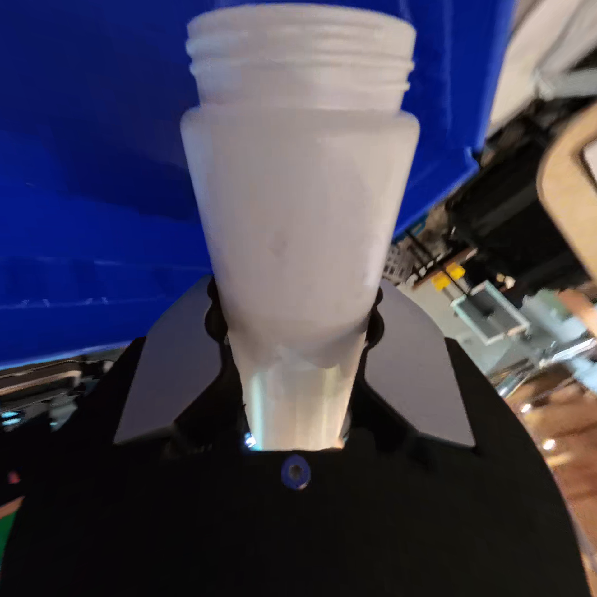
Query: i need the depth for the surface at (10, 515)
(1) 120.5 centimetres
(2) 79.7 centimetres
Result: (2) 79.7 centimetres
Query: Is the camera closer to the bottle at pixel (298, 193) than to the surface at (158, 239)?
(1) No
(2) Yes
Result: (2) Yes
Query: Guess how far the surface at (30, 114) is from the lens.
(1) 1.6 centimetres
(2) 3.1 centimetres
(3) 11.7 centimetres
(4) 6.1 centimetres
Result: (3) 11.7 centimetres
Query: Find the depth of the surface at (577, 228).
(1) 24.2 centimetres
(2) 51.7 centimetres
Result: (1) 24.2 centimetres
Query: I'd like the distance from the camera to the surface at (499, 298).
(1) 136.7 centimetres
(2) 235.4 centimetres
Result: (1) 136.7 centimetres
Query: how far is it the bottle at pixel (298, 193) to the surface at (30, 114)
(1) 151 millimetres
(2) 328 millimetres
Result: (1) 151 millimetres
